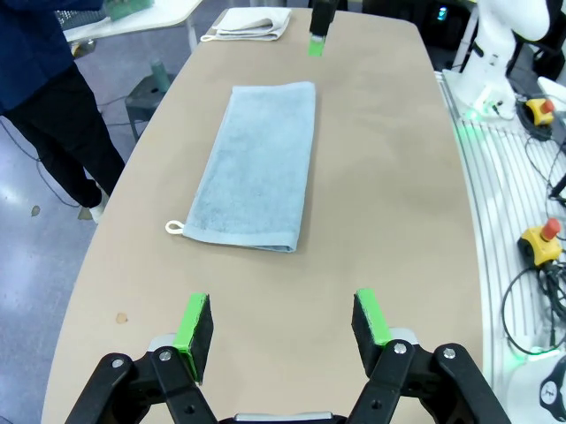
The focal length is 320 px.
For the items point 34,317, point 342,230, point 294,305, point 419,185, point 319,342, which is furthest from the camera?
point 34,317

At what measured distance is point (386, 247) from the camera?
434 millimetres

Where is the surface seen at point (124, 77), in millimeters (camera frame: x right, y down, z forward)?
(-1264, -1128, 2189)

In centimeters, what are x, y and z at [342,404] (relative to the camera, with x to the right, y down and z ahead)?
(7.2, 22.1, 33.1)

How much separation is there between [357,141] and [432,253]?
23.1 centimetres

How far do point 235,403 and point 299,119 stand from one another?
0.47 m

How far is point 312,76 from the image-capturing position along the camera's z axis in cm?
63.9

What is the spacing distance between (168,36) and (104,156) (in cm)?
207.6

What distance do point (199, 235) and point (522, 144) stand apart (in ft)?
2.94

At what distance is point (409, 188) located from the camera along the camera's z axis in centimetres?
48.4

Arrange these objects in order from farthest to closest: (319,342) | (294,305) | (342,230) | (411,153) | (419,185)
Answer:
(411,153) > (419,185) > (342,230) > (294,305) > (319,342)

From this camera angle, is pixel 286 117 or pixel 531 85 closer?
pixel 286 117

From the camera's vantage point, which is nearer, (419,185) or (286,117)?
(419,185)

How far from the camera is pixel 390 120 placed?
565mm

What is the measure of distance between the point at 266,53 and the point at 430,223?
536 mm

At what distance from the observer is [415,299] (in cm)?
39.3

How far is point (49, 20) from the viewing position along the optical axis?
595 mm

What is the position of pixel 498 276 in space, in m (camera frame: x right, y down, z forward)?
(0.442, 0.119, 0.544)

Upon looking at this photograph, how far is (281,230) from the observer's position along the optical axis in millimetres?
448

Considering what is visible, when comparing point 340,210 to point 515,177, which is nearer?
point 340,210

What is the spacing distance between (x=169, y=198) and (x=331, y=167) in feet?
0.86

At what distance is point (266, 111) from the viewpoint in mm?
578

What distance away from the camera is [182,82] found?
0.65m
